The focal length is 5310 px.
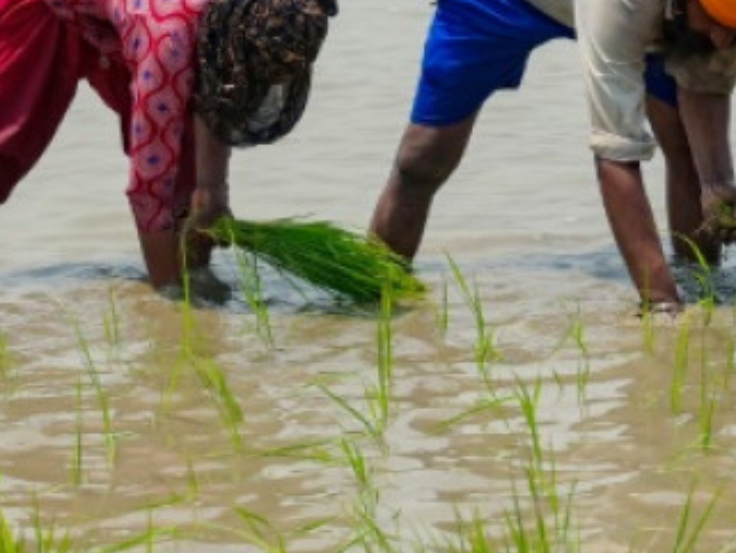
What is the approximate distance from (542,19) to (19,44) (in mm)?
1081

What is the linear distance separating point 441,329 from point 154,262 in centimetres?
64

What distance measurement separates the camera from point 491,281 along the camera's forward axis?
37.0 feet

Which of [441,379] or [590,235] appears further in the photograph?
[590,235]

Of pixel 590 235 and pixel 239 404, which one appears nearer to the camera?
pixel 239 404

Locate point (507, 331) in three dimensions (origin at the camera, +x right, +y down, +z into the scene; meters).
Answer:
(0.28, 0.11, 10.47)

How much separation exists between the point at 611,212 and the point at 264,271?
164 centimetres

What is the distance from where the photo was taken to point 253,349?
33.7 feet

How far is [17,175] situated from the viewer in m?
11.0

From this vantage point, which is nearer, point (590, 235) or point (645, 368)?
point (645, 368)

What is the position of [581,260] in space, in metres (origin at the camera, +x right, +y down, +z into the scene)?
(0.46, -0.03, 11.57)

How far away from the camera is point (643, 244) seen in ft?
32.9

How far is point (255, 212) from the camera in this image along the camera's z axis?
1246 cm

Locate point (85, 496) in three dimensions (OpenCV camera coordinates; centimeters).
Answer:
(-45, 35, 846)

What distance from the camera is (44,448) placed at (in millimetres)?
8968

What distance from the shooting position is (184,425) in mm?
9207

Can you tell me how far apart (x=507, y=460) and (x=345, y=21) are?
24.6 ft

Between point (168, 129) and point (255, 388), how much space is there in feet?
2.16

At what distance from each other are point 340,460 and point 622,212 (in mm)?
1496

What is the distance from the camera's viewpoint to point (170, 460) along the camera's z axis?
8.83 meters

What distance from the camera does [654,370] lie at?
972cm
